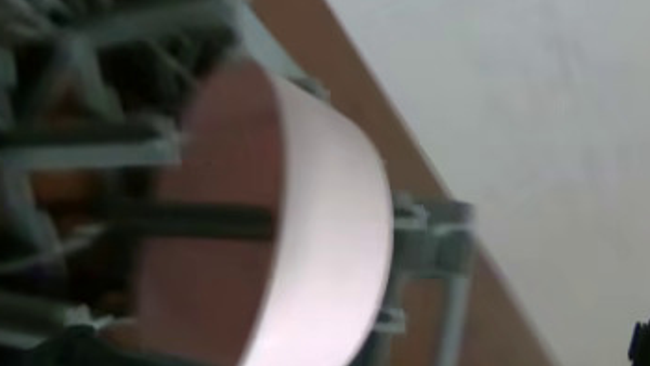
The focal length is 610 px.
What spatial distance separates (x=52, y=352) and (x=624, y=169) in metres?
0.483

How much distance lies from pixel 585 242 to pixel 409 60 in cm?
30.5

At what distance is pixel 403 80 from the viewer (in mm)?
459

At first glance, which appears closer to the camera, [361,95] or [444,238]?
[444,238]

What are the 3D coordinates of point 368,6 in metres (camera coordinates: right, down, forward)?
(0.030, -0.119, 0.399)

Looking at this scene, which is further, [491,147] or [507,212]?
[507,212]

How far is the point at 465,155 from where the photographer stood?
52.4 cm

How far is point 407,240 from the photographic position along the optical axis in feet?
1.179

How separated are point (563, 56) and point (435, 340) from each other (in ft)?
0.671

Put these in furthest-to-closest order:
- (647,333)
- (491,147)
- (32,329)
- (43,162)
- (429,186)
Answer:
(429,186), (491,147), (43,162), (32,329), (647,333)

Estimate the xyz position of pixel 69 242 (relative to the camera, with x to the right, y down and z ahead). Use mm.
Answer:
(-92, 21, 227)

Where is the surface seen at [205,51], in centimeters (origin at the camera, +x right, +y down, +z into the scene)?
(-5.3, -6.0, 27.2)

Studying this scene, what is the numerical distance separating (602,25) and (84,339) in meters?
0.353

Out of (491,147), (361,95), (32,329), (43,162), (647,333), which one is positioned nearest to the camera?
(647,333)

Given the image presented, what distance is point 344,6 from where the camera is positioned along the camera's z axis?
1.328 feet

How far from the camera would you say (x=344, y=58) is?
0.427 meters

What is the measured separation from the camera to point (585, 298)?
728 mm

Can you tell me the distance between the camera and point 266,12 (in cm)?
35.0

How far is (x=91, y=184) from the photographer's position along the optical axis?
0.245 meters

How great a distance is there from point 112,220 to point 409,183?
0.319 m

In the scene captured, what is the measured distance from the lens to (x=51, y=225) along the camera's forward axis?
0.716ft

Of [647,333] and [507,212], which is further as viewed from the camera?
[507,212]

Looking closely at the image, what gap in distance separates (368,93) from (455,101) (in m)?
0.069
